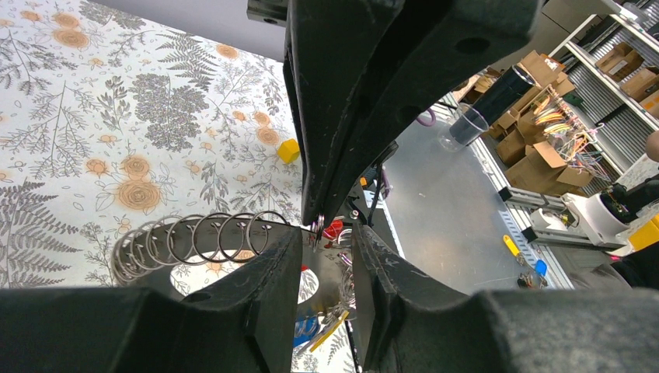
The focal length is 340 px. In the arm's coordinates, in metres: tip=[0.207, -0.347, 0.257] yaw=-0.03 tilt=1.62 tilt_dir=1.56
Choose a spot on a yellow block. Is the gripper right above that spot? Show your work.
Yellow block: at (289, 149)
Where the gripper would land: (326, 232)
Offset right in the picture: about 0.037 m, ignoring height (the point only appears left of the landing spot because of the viewpoint)
Offset up in the picture: about 0.307 m
Picture right, in the arm's axes = (cos(yaw), sin(yaw)) = (cos(-0.03), sin(-0.03)) = (1.000, -0.030)
Picture up, in the arm's axes = (-sin(yaw), cos(yaw)) = (0.030, 1.000)
Move = offset right * picture right + offset up * picture up = 0.037 * (1.000, -0.030) + 0.307 * (0.030, 1.000) = (0.046, 0.306) m
Goal = tip + move = (0.207, -0.347) + (0.046, 0.306) = (0.253, -0.041) m
Length of the move = sqrt(0.046^2 + 0.306^2) = 0.309 m
Lined up (within 0.02 m)? 0.309 >= 0.02, so no
